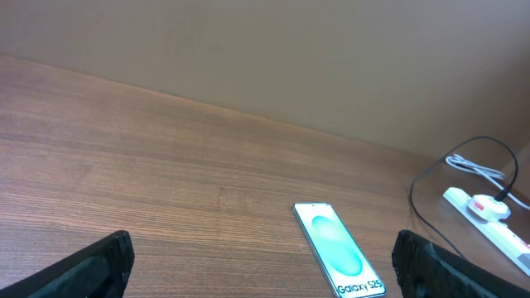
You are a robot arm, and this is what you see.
| forward gap from the gripper tips along the gripper's axis to the phone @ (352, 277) | 5.6 in |
| fingers-to-phone vertical offset, gripper frame | down 7.8 in |
| gripper lateral delta to the phone | right 4.0 in |
